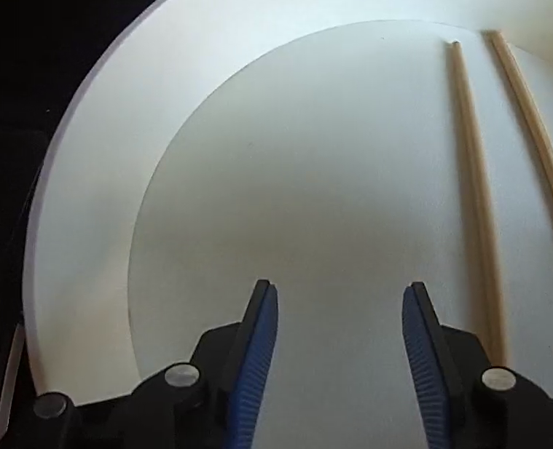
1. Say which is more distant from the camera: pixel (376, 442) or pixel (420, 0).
pixel (420, 0)
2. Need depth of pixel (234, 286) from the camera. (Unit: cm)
16.7
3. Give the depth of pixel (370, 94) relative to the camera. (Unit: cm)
19.7
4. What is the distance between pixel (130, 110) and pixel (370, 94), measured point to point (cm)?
10.8
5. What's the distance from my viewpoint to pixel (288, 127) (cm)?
19.1
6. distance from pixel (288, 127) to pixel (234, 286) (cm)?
7.3
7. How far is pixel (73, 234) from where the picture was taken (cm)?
13.2
